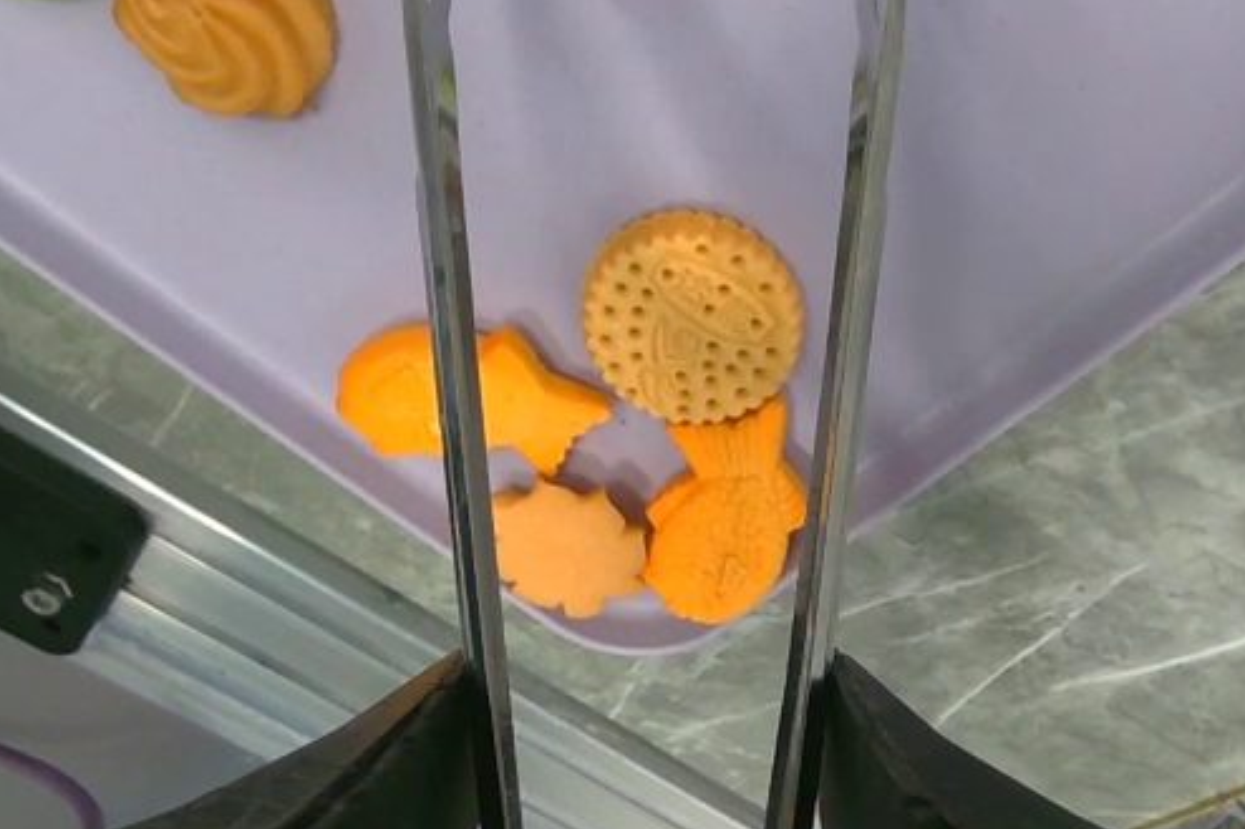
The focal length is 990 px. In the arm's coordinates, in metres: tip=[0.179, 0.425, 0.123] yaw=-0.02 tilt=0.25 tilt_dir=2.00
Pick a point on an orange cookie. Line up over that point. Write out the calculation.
Orange cookie: at (691, 313)
Where the gripper would land: (709, 384)
Error right in the image ≈ -0.004 m
Error up in the image ≈ 0.017 m
Image right, in the arm's axes = (cos(yaw), sin(yaw)) = (cos(-0.02), sin(-0.02)) = (1.000, -0.020)
Image up, in the arm's axes = (-sin(yaw), cos(yaw)) = (0.020, 1.000)
Move = error right * image right + error up * image up = -0.004 * (1.000, -0.020) + 0.017 * (0.020, 1.000) = (-0.004, 0.017) m
Target = tip + move = (0.179, 0.425) + (-0.004, 0.017) = (0.175, 0.442) m
Distance to move = sqrt((-0.004)^2 + 0.017^2) = 0.017 m
Already lined up (within 0.02 m)? 0.017 < 0.02, so yes
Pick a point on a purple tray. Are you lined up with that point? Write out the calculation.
Purple tray: at (1122, 114)
Where the gripper would land: (709, 384)
Error right in the image ≈ 0.078 m
Error up in the image ≈ 0.057 m
Image right, in the arm's axes = (cos(yaw), sin(yaw)) = (cos(-0.02), sin(-0.02)) = (1.000, -0.020)
Image up, in the arm's axes = (-sin(yaw), cos(yaw)) = (0.020, 1.000)
Move = error right * image right + error up * image up = 0.078 * (1.000, -0.020) + 0.057 * (0.020, 1.000) = (0.079, 0.055) m
Target = tip + move = (0.179, 0.425) + (0.079, 0.055) = (0.258, 0.480) m
Distance to move = sqrt(0.079^2 + 0.055^2) = 0.096 m
Lined up (within 0.02 m)? 0.096 >= 0.02, so no
